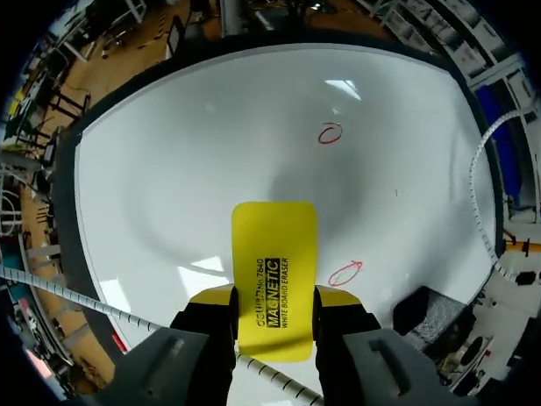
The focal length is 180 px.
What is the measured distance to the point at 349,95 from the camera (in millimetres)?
193

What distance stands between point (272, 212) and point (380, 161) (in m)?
0.170

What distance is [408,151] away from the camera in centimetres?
19.3

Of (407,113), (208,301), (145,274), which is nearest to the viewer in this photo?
(208,301)

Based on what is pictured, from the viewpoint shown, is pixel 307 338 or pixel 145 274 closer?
pixel 307 338

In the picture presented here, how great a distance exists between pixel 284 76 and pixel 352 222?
192 millimetres

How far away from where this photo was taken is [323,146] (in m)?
0.188

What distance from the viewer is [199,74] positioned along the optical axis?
0.186 metres

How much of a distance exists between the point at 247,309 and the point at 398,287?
0.216 m

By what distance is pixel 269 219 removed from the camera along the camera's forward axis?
0.095 metres

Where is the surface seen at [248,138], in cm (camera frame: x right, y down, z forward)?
(-2.3, -6.7, 18.5)

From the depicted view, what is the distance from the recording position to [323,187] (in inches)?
7.32

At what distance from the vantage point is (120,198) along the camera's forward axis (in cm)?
17.6

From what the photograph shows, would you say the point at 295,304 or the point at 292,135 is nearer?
the point at 295,304

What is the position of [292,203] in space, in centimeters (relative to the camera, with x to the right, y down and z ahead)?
(1.1, 0.0, 9.6)

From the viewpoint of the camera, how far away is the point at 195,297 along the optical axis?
7.8 cm

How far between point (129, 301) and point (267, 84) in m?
0.333

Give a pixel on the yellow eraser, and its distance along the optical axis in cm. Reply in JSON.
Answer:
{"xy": [273, 274], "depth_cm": 8.9}
